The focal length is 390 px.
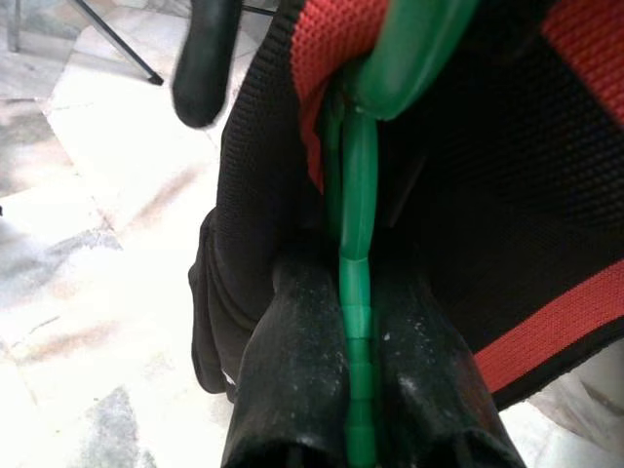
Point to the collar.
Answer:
[322,87]

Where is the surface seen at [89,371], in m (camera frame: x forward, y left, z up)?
(0.751, 0.426, -0.259)

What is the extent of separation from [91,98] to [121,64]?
140 millimetres

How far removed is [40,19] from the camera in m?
1.13

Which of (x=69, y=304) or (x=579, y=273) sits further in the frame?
(x=69, y=304)

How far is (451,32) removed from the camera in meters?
0.06

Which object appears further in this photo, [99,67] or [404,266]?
[99,67]

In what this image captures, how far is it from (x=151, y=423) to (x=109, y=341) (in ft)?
0.59

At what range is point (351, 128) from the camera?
6.4 centimetres

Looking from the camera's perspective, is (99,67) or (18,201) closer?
(18,201)

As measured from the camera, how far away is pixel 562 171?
0.06 meters

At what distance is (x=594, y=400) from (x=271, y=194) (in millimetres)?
1052

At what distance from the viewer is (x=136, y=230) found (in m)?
0.88

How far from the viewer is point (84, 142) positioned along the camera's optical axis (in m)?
0.96

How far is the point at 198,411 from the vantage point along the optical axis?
0.75 metres

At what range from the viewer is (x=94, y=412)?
0.72m

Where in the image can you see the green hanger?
(357, 292)

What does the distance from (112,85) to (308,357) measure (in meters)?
1.20

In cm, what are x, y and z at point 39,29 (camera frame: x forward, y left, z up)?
(111.4, 77.4, 59.3)
